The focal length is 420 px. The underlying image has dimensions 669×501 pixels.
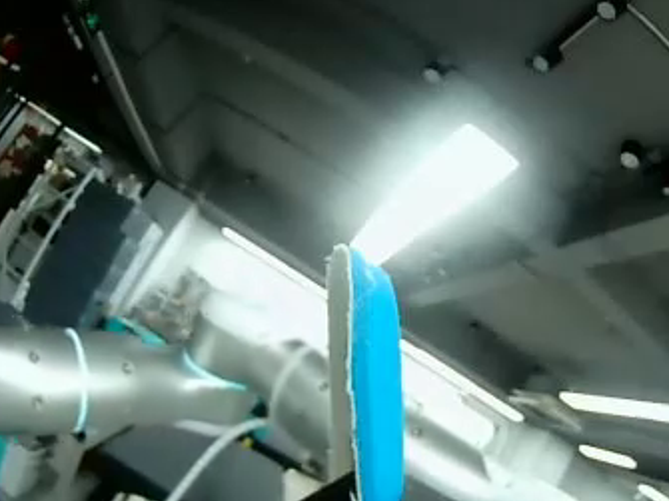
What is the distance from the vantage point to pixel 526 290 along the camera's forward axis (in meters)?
3.622

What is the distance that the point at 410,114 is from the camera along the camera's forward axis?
2966 millimetres

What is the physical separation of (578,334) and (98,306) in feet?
13.118

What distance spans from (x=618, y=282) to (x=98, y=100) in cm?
645.6

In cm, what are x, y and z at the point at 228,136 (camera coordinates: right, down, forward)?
(-125.1, -137.0, 478.3)

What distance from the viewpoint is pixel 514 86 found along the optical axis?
2.231 metres

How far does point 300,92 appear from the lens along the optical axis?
3.507 m

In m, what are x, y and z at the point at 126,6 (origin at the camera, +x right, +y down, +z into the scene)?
(-2.048, -2.468, 3.274)

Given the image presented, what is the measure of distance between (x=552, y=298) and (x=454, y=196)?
182.9cm

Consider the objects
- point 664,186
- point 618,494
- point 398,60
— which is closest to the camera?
point 664,186

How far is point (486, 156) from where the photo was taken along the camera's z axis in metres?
2.016

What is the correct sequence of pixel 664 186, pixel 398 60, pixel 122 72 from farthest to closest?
pixel 122 72 → pixel 398 60 → pixel 664 186

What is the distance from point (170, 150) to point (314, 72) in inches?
117.26

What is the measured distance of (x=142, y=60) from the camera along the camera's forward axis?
4.015 m

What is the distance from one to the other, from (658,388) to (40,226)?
7.167 metres

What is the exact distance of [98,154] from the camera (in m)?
5.048

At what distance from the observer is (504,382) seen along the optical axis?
495.8 cm

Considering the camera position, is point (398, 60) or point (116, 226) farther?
point (398, 60)

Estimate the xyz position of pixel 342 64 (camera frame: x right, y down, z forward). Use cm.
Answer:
(3.1, -140.7, 297.0)

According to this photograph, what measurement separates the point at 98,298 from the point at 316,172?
2818 mm

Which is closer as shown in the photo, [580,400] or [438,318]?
[580,400]

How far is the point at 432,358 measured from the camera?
5259 mm

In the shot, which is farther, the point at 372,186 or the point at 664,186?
the point at 372,186
